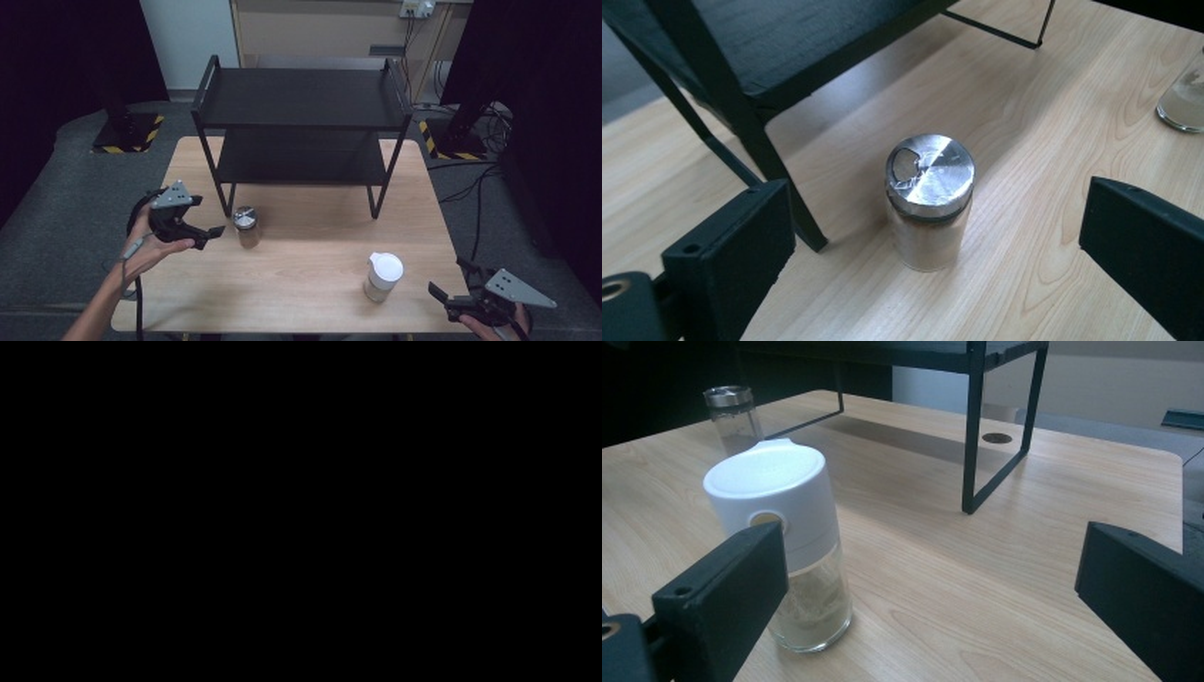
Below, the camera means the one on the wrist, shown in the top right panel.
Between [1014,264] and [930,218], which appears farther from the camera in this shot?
[1014,264]

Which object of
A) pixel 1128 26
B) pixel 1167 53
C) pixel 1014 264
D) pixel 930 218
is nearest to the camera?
pixel 930 218

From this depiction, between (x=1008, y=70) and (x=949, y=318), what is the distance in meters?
0.419

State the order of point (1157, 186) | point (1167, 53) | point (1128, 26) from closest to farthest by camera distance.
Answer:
point (1157, 186)
point (1167, 53)
point (1128, 26)

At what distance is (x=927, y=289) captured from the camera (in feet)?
1.033

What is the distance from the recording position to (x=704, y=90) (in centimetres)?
17.5

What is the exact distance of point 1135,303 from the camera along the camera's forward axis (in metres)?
0.303

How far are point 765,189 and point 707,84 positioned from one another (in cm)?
12.7

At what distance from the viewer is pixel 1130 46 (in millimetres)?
572

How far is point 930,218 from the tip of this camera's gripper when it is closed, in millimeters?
128

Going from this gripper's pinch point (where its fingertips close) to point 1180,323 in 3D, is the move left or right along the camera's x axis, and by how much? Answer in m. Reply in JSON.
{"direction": "right", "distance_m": 0.052}

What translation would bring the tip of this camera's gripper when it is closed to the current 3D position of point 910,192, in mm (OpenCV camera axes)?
(-4, 9, 118)

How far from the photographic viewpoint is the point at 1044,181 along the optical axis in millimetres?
393

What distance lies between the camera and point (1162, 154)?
41.6 centimetres

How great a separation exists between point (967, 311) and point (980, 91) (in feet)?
1.109

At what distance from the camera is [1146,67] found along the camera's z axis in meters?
0.532

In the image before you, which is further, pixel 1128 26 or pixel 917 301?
pixel 1128 26

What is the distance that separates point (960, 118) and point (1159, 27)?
491 millimetres

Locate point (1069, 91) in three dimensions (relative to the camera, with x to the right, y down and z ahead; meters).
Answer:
(0.270, -0.128, 0.497)

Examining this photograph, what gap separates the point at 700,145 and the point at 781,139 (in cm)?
11.5

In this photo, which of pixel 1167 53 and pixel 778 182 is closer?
pixel 778 182

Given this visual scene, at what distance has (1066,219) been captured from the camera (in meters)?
0.359

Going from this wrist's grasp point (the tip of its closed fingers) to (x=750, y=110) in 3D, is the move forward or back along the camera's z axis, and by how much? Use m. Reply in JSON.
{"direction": "forward", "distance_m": 0.082}

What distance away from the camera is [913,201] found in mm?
228

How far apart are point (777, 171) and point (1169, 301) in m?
0.225

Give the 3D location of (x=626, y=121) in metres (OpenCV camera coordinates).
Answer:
(-0.424, -0.076, 0.469)

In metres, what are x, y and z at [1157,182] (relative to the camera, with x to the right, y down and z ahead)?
(0.324, 0.015, 0.389)
